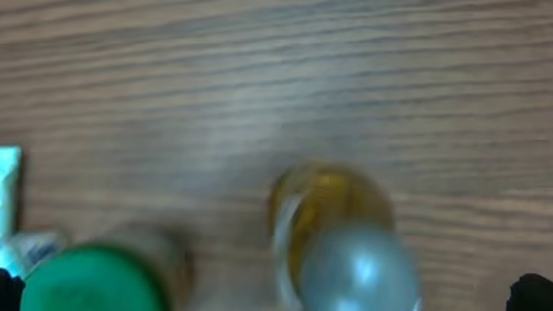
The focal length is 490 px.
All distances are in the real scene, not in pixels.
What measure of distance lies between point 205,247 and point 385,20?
17.4 centimetres

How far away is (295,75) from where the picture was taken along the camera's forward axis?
0.29 meters

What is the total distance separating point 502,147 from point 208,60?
18.5 centimetres

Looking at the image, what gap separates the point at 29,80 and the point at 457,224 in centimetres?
26.9

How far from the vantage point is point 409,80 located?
0.29 meters

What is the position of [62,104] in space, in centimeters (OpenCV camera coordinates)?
(-12.8, -3.1, 28.8)

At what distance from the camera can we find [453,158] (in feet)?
0.96

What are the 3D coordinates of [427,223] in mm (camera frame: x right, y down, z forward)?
(89, 40, 291)

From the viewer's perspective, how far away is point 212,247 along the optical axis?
28.8 centimetres

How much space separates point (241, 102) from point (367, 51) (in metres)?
0.08

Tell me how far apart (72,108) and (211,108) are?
0.270 ft

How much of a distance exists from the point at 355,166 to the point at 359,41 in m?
0.08

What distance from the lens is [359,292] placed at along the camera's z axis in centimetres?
12.3

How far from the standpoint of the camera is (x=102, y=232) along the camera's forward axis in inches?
11.33

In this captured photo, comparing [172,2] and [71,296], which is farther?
[172,2]

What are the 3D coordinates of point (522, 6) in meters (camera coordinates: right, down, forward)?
(0.152, -0.092, 0.295)

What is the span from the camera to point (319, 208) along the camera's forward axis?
155 millimetres

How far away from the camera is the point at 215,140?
0.29 m

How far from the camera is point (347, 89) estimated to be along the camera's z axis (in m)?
0.29
